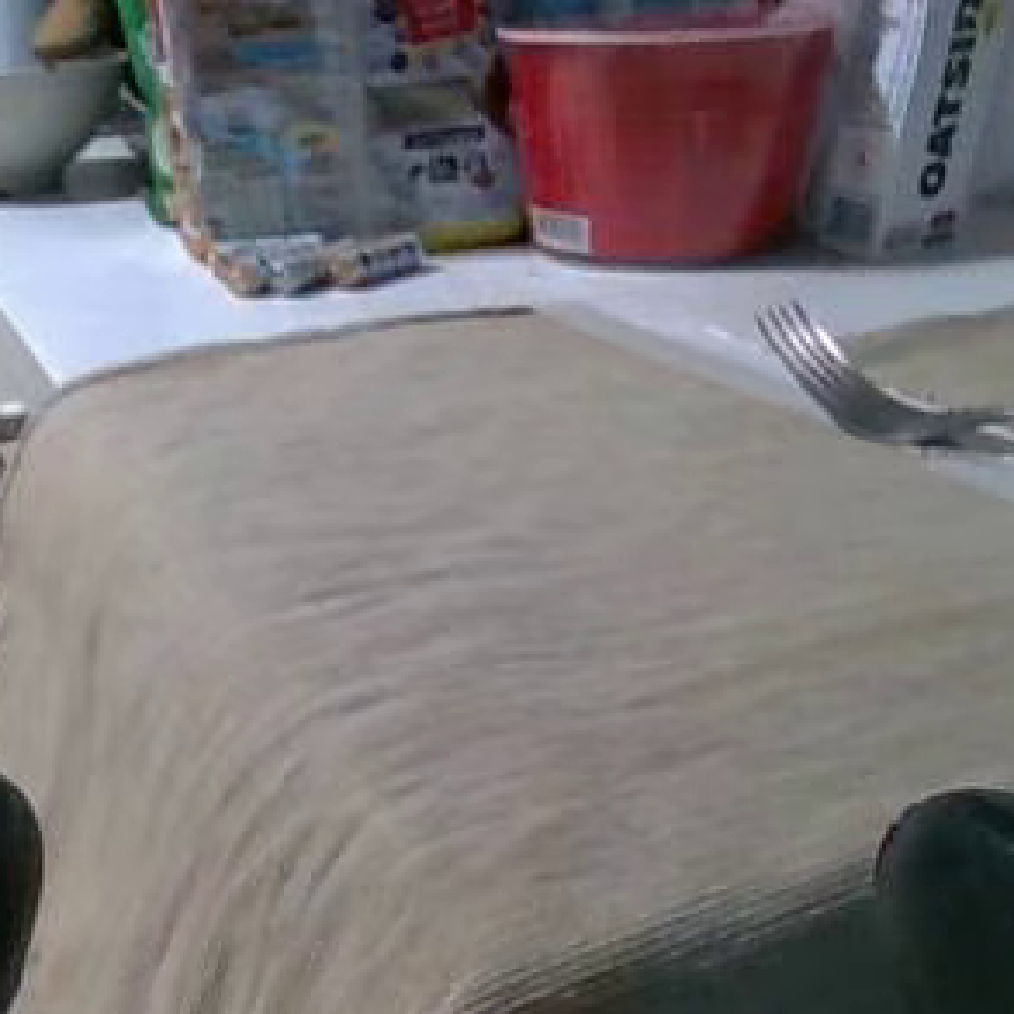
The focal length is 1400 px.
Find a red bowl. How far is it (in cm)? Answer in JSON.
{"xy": [641, 115], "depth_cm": 50.4}
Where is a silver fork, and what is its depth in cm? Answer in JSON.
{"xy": [866, 406], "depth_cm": 36.9}
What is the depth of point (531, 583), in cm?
28.4
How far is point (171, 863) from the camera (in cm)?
26.6
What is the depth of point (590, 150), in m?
0.518
